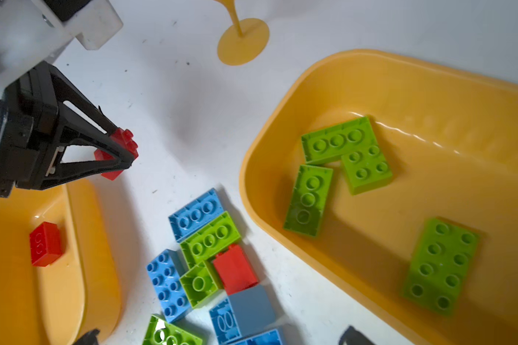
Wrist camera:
Input: Quick question, how long is the green brick at (445, 249)? No need to be exact. Use a full sentence.
Output: Measured along its longest side, the green brick at (445, 249) is about 6 cm.
Input: Do you think the blue lego at (242, 315) or the green lego at (173, 344) is closer to the camera? Use a full sentence.
Output: Comparing how far the blue lego at (242, 315) and the green lego at (173, 344) are from the camera, the nearer is the blue lego.
